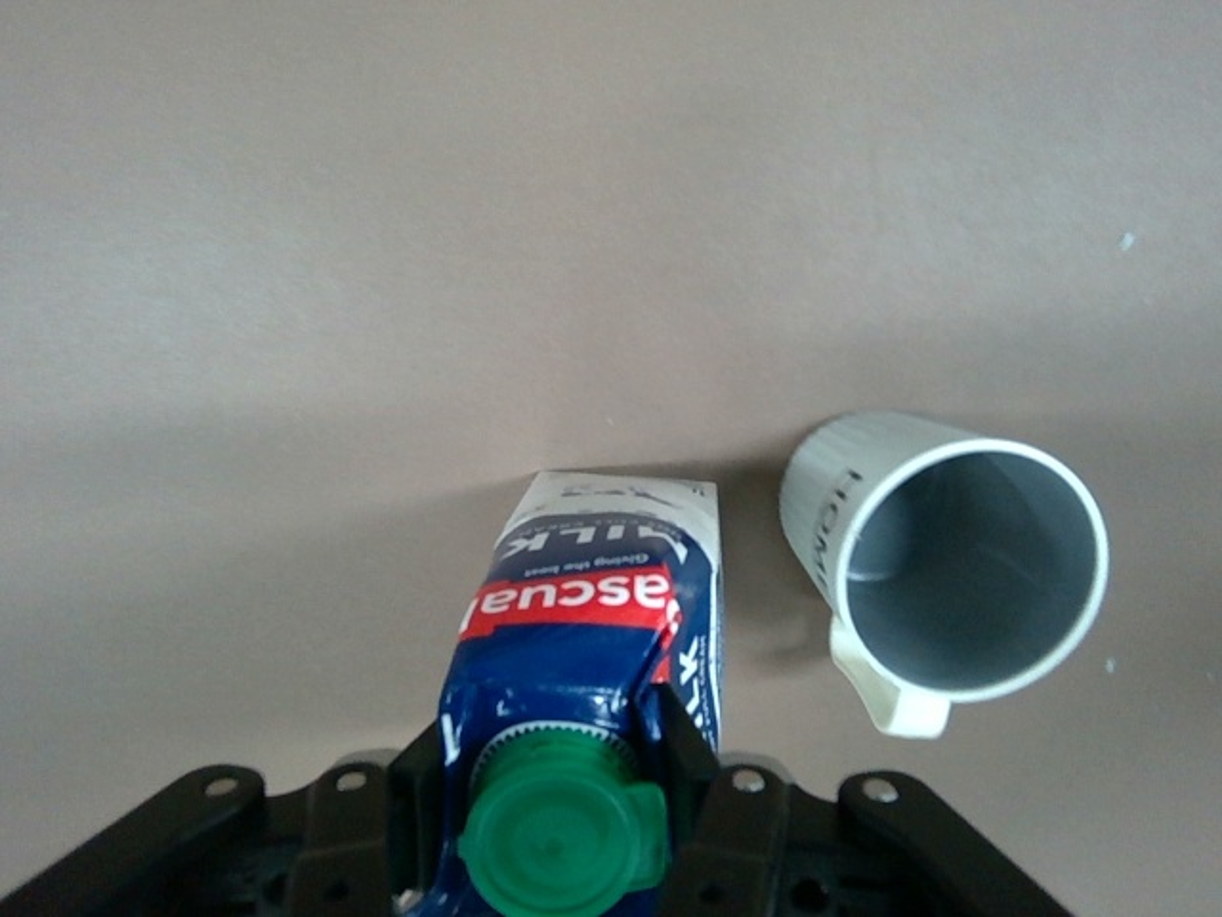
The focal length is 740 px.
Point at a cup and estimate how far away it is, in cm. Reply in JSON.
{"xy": [965, 566], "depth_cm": 28.6}
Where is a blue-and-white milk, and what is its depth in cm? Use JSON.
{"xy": [594, 631], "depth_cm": 14.1}
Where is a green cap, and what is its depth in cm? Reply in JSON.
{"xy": [566, 841], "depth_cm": 12.0}
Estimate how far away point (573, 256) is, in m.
0.296
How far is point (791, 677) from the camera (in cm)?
33.2
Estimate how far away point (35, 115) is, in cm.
28.5
